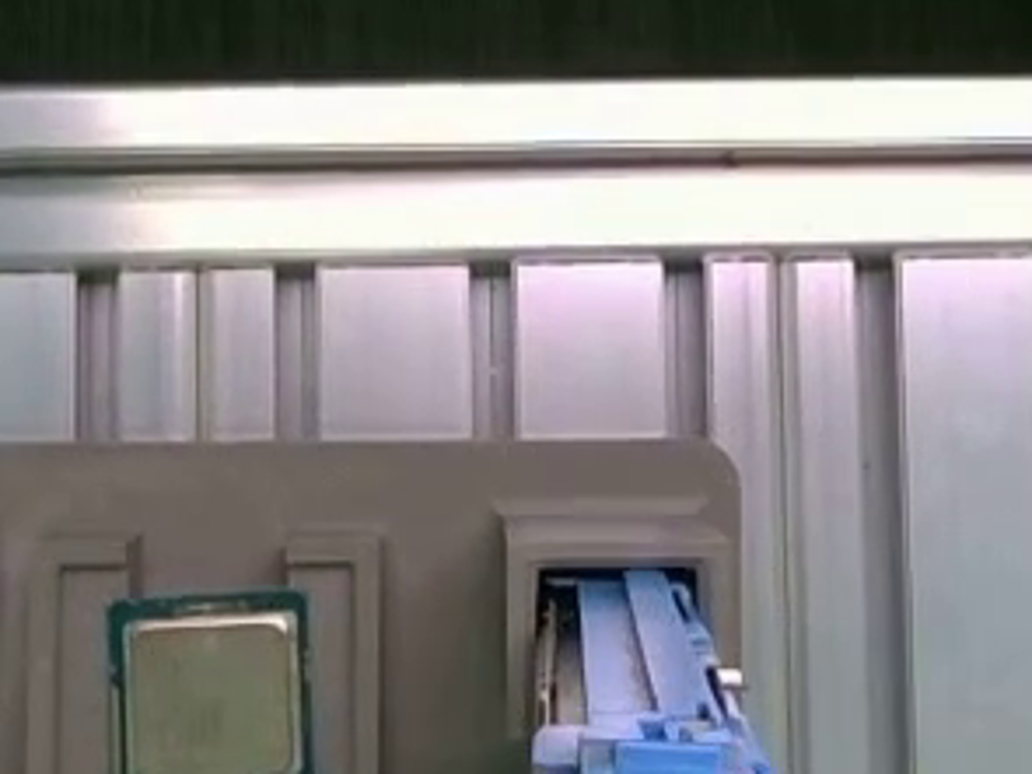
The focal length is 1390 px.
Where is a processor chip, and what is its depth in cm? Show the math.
Pixel: (204, 670)
Opposite edges: (112, 703), (304, 693)
Size in the image = √((304 - 112)² + (703 - 693)²) = 192 px
Real size ≈ 3.5 cm
Distance = focal length × real size / size in the image = 1390 × 3.5 / 192 = 25.3 cm
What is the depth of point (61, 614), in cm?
25.8
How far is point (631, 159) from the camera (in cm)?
28.8
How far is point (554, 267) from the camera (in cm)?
28.4
